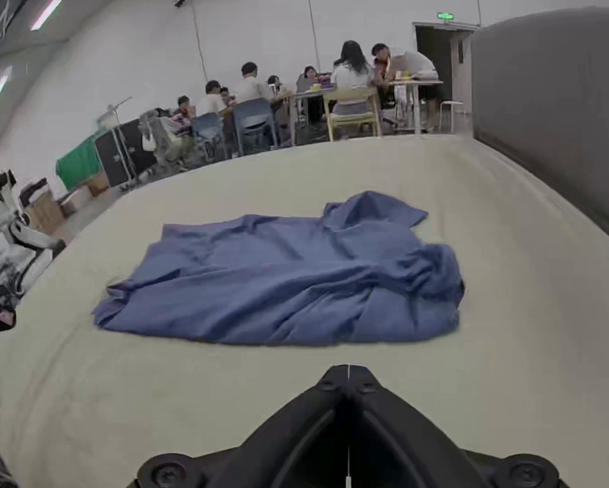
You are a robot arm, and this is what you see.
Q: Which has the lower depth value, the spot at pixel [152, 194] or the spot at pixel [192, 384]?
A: spot at pixel [192, 384]
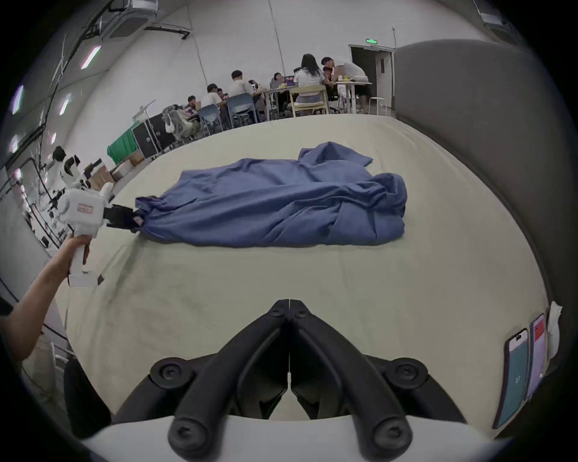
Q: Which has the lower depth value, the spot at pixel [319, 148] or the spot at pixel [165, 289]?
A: spot at pixel [165, 289]
